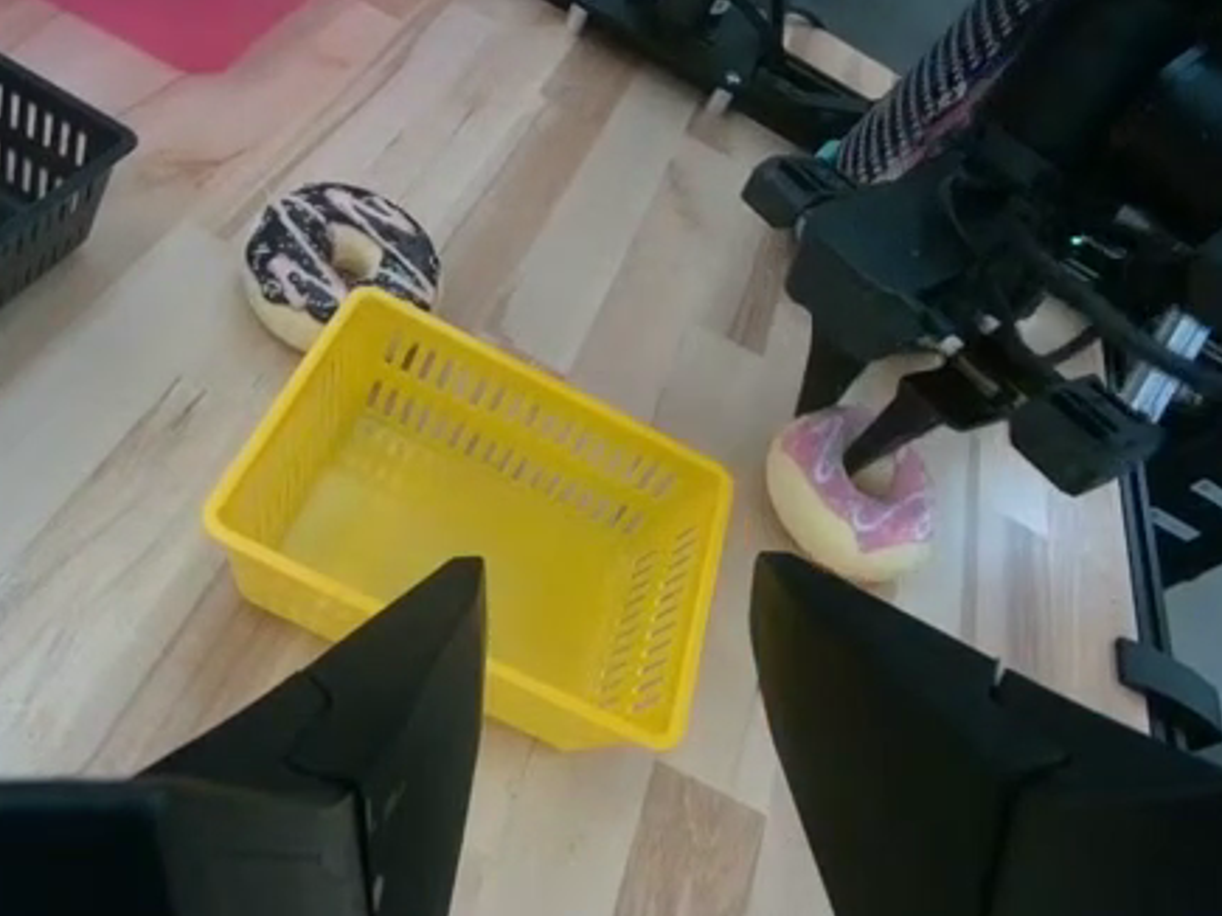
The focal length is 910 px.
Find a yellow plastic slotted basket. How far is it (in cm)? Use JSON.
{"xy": [425, 456], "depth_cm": 35.9}
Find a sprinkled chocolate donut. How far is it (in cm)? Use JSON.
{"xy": [338, 243], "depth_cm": 37.7}
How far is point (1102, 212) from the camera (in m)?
0.301
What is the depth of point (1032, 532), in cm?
47.7
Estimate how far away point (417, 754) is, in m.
0.069
